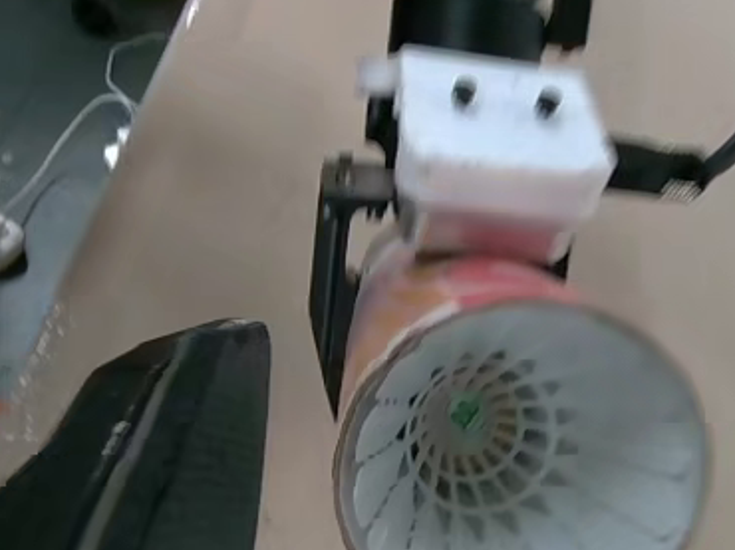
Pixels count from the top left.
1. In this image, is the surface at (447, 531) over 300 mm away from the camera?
Nope
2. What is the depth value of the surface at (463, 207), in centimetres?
~16.6 cm
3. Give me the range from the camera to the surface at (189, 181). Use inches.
~12.9 in
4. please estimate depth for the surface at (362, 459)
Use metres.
~0.147 m
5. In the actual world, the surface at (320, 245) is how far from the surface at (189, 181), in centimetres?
~12.3 cm
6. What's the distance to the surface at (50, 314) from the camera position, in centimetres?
~28.2 cm
